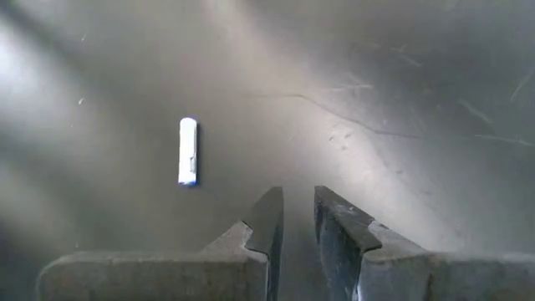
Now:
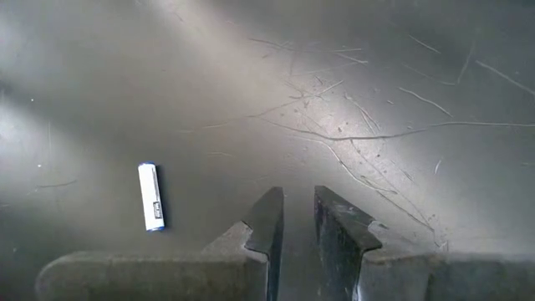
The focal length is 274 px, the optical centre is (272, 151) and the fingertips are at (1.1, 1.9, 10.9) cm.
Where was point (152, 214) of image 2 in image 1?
[187, 167]
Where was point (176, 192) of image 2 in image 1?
[213, 152]
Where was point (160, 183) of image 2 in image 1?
[198, 140]
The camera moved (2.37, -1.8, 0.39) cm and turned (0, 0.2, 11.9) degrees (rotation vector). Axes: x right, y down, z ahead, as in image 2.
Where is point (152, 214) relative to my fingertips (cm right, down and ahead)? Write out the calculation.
Same point in image 1: (187, 167)
Lens distortion: small
Corrected for the turn = (187, 167) rotated by (0, -0.2, -11.9) degrees = (191, 184)
Parallax in x = 191 - 152 = 39 px
Pixels from centre = 191 - 272 = -81 px
Depth = (focal length * move right - pixels from centre * move ahead) / parallax = (274 * 2.37 - (-81) * 0.39) / 39 = (649.38 - (-31.59)) / 39 = 680.97 / 39 = 17.5 cm
Right of the camera = (x - centre x) * depth / focal length = (152 - 272) * 17.5 / 274 = -7.7 cm
Down from the camera = (y - centre y) * depth / focal length = (214 - 151) * 17.5 / 274 = 4.0 cm
Offset = (right, down, depth) - fingertips = (-7.7, 4.0, 17.5) - (1.1, 1.9, 10.9) = (-8.8, 2.1, 6.6) cm
If I closed now, would that point be between the fingertips? no
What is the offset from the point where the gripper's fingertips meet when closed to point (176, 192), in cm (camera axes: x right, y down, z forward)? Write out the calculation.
Same point in image 1: (213, 152)
Lens distortion: small
Corrected for the turn = (213, 152) rotated by (0, -0.2, -11.9) degrees = (213, 164)
Parallax in x = 213 - 176 = 37 px
Pixels from centre = 213 - 272 = -59 px
Depth = (focal length * move right - pixels from centre * move ahead) / parallax = (274 * 2.37 - (-59) * 0.39) / 37 = (649.38 - (-23.01)) / 37 = 672.39 / 37 = 18.2 cm
Right of the camera = (x - centre x) * depth / focal length = (176 - 272) * 18.2 / 274 = -6.4 cm
Down from the camera = (y - centre y) * depth / focal length = (192 - 151) * 18.2 / 274 = 2.7 cm
Offset = (right, down, depth) - fingertips = (-6.4, 2.7, 18.2) - (1.1, 1.9, 10.9) = (-7.5, 0.8, 7.3) cm
If I closed now, would that point be between the fingertips? no
